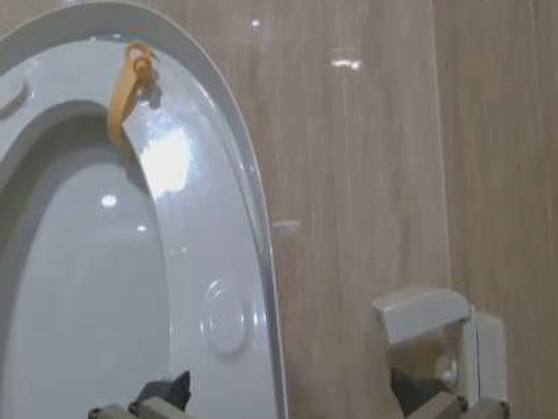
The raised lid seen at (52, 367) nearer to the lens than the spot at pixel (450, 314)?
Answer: yes
